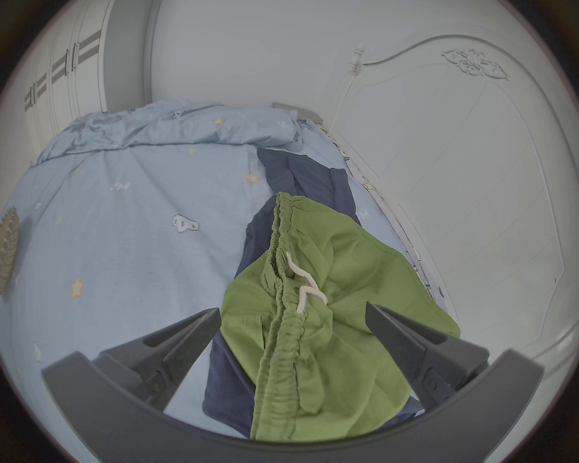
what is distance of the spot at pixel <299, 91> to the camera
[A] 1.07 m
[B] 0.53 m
A
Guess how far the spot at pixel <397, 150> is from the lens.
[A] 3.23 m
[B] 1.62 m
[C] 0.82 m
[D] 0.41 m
D
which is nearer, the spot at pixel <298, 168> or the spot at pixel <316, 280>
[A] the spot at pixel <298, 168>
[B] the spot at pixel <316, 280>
B
